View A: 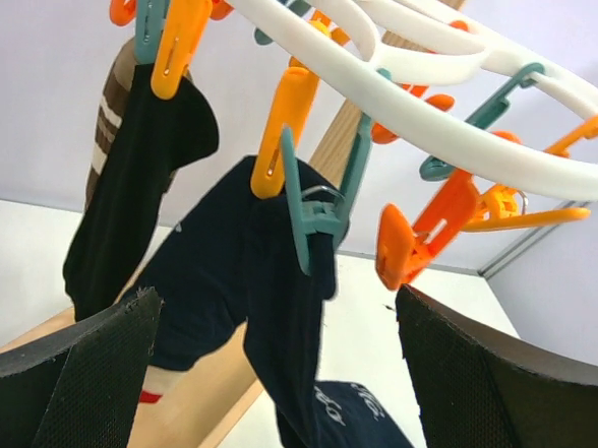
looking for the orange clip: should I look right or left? Left
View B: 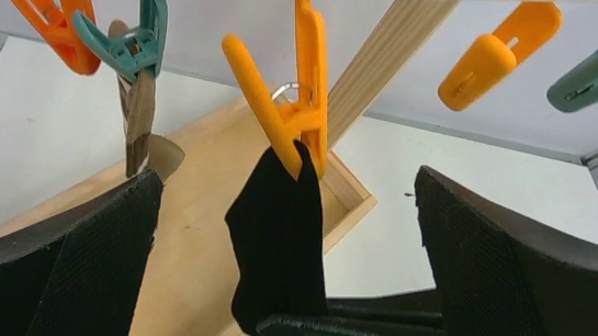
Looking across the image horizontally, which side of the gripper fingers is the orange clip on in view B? Right
